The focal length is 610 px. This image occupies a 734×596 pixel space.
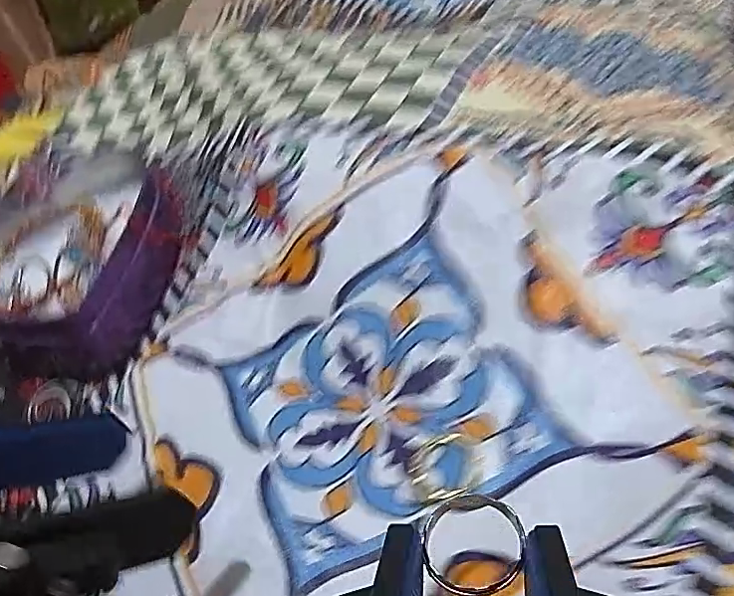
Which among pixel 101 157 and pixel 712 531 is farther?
pixel 101 157

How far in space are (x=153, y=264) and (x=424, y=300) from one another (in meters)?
0.109

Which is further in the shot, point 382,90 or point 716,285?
point 382,90

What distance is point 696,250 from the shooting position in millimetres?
173

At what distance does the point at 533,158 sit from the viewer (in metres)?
0.204

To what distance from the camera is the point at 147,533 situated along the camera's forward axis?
126mm

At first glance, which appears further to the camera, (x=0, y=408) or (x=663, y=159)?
(x=0, y=408)

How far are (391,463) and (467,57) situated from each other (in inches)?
7.47

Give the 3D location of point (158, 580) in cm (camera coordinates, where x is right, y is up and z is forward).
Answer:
(-6.3, -7.8, 15.7)

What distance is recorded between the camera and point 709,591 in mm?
104

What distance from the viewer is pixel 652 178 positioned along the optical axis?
7.43 inches

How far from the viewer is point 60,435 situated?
0.482 ft

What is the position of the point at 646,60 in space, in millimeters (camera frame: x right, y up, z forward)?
(143, 134, 291)

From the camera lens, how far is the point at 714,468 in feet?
0.419

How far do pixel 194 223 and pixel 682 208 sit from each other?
193 millimetres

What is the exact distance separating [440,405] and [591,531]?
58 mm

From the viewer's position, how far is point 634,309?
16.9cm

